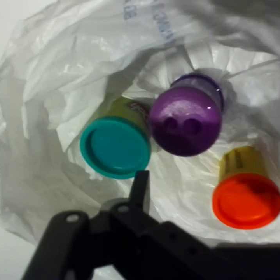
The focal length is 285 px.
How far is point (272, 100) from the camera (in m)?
0.21
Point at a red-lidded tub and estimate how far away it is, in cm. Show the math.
Pixel: (247, 200)
Edges: (223, 155), (259, 228)
Size in the image = √((259 - 223)² + (228 - 155)²) = 81 px
Physical size ≈ 6.3 cm
Depth = focal length · physical size / size in the image = 285 · 6.3 / 81 = 22.2 cm
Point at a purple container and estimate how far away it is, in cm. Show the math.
Pixel: (185, 120)
Edges: (164, 91), (215, 142)
Size in the image = √((215 - 164)² + (142 - 91)²) = 72 px
Physical size ≈ 4.3 cm
Depth = focal length · physical size / size in the image = 285 · 4.3 / 72 = 17.0 cm
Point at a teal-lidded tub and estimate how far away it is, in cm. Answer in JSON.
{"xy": [115, 147], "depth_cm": 20.5}
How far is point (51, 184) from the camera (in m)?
0.24
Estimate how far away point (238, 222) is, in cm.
22.2
